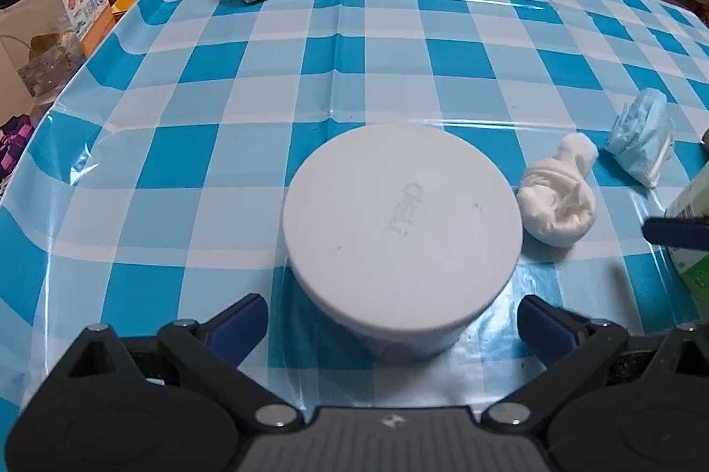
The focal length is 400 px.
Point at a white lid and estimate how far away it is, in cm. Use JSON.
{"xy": [401, 222], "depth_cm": 15.6}
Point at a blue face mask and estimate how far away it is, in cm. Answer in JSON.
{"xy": [641, 138], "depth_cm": 25.5}
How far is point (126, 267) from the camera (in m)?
0.205
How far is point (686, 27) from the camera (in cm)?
47.6
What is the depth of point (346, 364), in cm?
19.0
